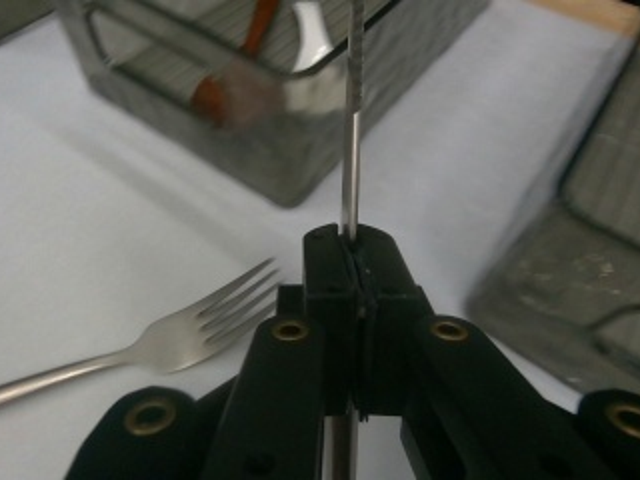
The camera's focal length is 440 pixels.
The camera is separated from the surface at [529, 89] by 27.3 centimetres.
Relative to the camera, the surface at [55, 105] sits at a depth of 23.4 centimetres.
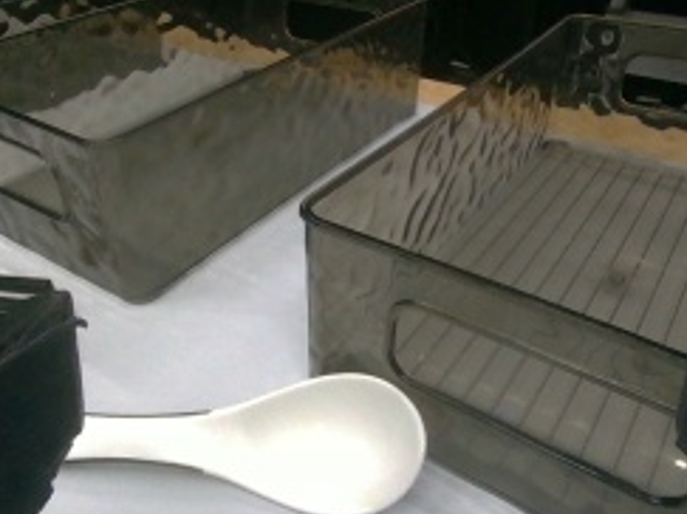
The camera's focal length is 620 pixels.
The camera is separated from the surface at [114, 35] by 37.6 centimetres.
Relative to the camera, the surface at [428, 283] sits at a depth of 15.9 centimetres.
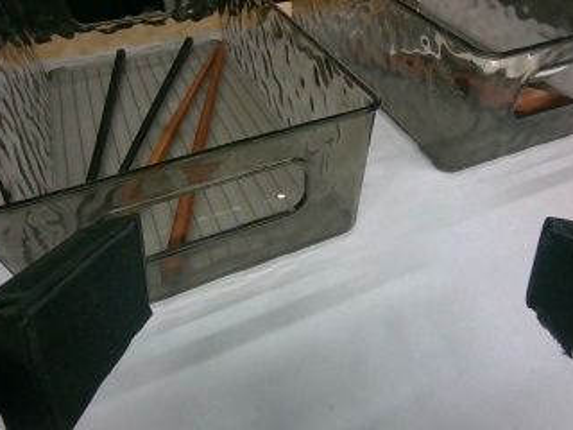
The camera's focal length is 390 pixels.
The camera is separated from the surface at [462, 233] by 20.8 centimetres.
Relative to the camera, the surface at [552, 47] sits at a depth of 19.3 centimetres.
